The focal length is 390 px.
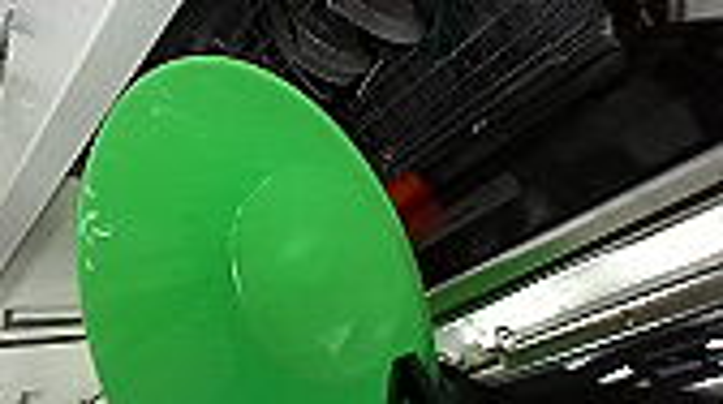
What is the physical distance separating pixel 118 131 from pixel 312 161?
0.290ft

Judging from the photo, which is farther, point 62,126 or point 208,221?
point 62,126

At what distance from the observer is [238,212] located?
0.656 ft

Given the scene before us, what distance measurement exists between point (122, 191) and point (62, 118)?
0.217 meters

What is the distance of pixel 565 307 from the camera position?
191 millimetres

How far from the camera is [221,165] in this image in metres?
0.183

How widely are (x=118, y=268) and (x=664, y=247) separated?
9.91 inches

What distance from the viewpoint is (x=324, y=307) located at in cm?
18.0

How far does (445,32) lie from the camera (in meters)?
0.690

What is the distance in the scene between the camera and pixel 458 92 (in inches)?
29.63

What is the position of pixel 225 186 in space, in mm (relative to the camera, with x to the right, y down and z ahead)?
(-66, -7, 191)

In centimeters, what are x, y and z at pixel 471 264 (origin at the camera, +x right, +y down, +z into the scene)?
(6.5, 3.7, 22.7)

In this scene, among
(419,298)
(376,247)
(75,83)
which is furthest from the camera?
(75,83)

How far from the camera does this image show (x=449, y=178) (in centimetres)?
70.6

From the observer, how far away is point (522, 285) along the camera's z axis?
203 millimetres

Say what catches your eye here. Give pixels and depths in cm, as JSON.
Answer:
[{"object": "bowl", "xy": [247, 238], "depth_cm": 20.1}]

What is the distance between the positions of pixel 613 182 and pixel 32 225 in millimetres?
616

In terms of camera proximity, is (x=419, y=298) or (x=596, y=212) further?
(x=596, y=212)
